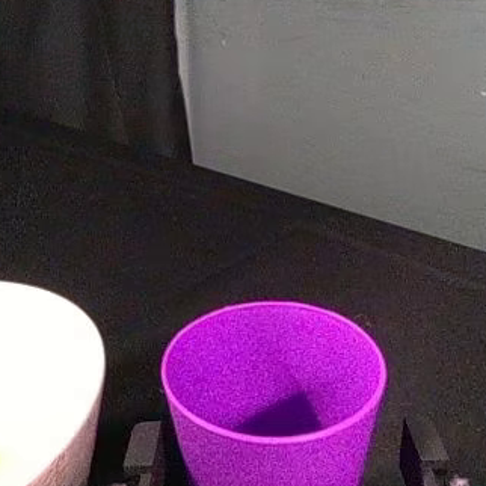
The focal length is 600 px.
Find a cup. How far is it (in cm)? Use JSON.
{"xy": [270, 384], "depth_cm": 21.0}
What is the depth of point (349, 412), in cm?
19.3
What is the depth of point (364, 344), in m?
0.181
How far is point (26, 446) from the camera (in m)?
0.230
